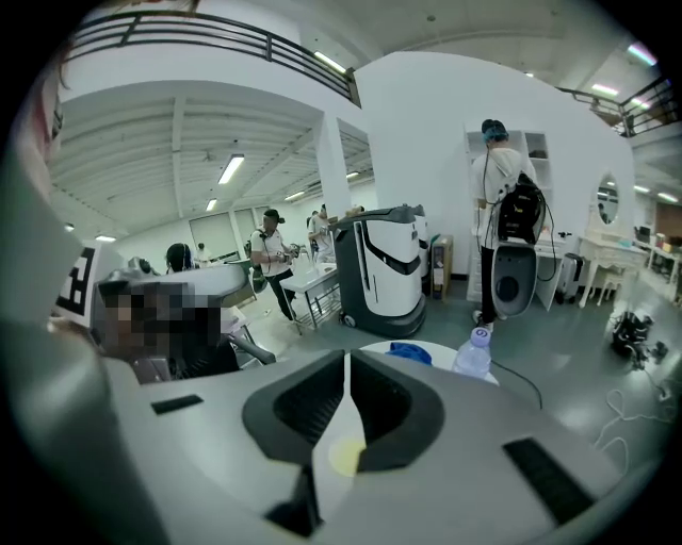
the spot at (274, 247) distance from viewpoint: 1.76 m
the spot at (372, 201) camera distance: 4.81 m
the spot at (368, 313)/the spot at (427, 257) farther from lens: the spot at (427, 257)
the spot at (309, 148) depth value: 2.47 m
